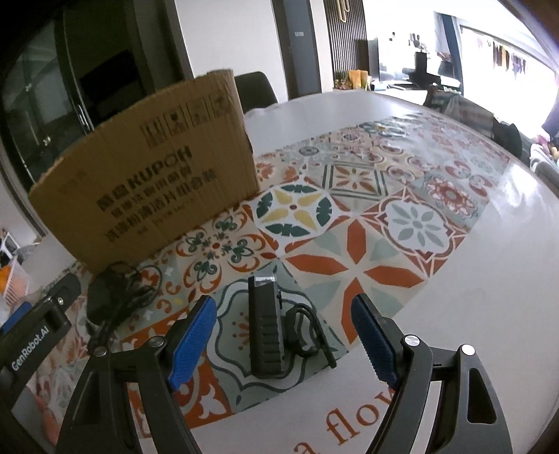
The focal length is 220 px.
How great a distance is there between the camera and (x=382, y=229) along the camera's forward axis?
0.194m

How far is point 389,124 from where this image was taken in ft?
1.211

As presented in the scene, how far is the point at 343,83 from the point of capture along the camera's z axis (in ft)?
6.513

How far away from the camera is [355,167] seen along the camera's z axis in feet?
0.882

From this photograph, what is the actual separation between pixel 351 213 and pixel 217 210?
5.82 inches

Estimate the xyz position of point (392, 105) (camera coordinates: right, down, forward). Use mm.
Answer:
(316, -390, 473)

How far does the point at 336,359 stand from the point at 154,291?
176mm

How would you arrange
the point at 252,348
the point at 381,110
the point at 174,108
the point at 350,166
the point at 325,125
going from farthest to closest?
1. the point at 381,110
2. the point at 325,125
3. the point at 350,166
4. the point at 174,108
5. the point at 252,348

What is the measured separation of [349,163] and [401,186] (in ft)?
0.262

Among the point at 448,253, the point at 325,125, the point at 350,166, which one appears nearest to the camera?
the point at 448,253

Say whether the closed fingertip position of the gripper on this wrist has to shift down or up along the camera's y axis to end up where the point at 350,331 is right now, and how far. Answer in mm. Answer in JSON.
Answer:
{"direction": "down", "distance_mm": 29}

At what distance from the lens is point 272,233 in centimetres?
21.1

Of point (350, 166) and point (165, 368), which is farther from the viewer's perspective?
point (350, 166)

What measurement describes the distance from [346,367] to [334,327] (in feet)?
0.104

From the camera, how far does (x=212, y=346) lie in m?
0.145

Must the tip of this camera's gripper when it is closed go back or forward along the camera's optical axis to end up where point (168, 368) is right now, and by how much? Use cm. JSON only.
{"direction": "back", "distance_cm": 6.9}

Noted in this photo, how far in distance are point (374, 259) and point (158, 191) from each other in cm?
20.8

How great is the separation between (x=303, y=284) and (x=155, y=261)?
16.5 centimetres

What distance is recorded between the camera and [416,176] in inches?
9.55

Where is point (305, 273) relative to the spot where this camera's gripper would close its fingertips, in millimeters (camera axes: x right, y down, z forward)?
(18, -9, 48)

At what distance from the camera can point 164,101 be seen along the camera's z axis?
129mm

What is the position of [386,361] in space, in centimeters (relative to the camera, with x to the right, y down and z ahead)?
(4.0, 4.7, 6.7)

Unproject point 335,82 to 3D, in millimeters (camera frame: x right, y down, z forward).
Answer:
(658, -1968, 2096)

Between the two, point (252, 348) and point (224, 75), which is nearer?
point (252, 348)

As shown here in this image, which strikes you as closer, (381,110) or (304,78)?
(381,110)

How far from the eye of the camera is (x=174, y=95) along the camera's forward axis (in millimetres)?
131

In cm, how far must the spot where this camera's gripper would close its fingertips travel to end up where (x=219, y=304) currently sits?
6.8
